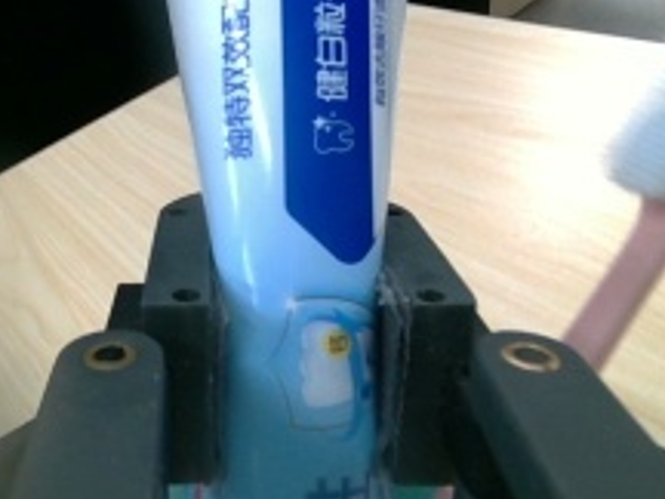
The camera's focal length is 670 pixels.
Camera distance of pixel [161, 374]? ~6.8cm
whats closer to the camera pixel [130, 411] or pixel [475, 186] pixel [130, 411]
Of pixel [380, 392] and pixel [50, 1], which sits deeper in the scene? pixel [50, 1]
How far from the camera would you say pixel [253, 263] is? ~8.3cm
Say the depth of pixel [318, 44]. ~7.6cm
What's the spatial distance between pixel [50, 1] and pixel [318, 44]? ~83.5cm
